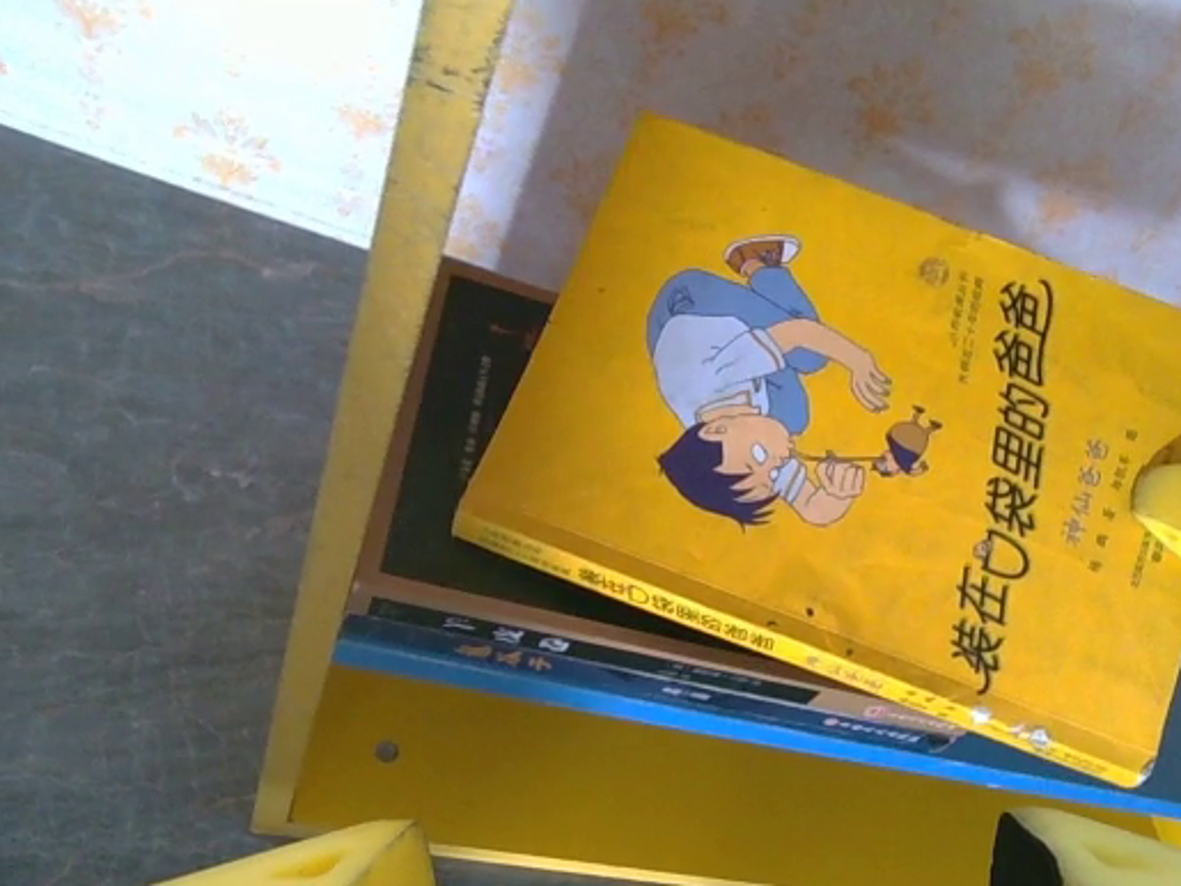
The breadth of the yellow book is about 0.194 meters.
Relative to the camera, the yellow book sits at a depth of 0.264 meters.
